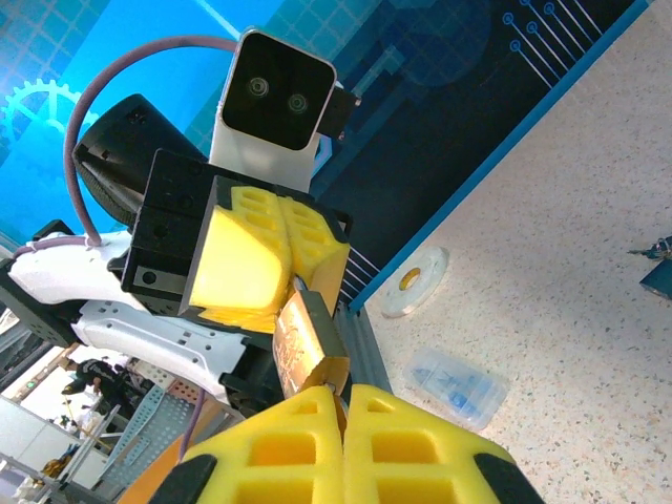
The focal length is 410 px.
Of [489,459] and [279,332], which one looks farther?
[279,332]

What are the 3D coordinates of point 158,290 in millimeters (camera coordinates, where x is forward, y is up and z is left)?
(189, -16, 83)

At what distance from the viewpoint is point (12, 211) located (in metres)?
0.688

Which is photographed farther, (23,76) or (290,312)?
(23,76)

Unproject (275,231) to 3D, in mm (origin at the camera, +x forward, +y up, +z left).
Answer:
(135, 8, 20)

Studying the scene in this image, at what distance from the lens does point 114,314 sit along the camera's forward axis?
45.7 cm

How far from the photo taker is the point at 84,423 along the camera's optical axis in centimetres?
348.8

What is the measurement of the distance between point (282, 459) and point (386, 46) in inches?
27.25

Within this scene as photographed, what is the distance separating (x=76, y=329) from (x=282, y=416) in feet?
1.547

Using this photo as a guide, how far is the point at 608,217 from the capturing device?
375 mm

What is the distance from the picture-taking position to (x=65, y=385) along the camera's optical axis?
12.962 ft

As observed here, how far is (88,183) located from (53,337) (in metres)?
0.294

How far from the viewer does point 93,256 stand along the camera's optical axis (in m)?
0.360

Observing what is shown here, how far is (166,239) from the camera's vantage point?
0.180 m

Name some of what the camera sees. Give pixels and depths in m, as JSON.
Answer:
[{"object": "brass padlock", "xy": [309, 345], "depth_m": 0.095}]

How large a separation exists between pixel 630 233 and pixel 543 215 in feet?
0.389

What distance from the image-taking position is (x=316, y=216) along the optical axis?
166mm

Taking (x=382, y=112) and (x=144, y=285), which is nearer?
(x=144, y=285)
